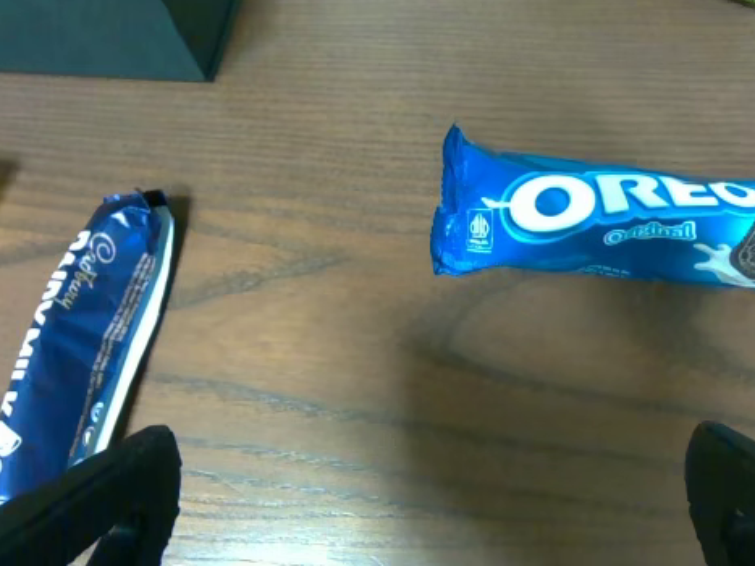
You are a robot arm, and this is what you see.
Centering the claw on the Oreo roll means moving it 8.6 cm to the right and 1.1 cm up.
To be in line with the dark blue bar, the fingertips should slide 13.0 cm to the left.
Along where the gripper points, the separation between its tips and the dark blue bar is 9.0 cm.
Moving straight along its axis, the tool tip reaches the level of the Oreo roll after 10.1 cm.
